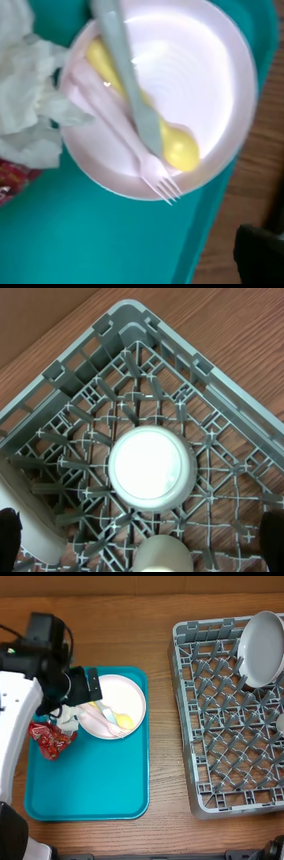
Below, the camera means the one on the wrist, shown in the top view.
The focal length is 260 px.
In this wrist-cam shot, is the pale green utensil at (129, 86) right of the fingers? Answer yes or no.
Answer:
yes
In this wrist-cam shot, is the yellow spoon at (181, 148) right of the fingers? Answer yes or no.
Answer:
yes
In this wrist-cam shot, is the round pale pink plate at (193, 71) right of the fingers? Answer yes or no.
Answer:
yes
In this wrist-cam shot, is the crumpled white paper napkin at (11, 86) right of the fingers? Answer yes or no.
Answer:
no
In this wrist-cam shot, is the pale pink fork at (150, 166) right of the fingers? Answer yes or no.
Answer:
yes
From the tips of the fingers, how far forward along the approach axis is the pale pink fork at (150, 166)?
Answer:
It's 5.7 inches.
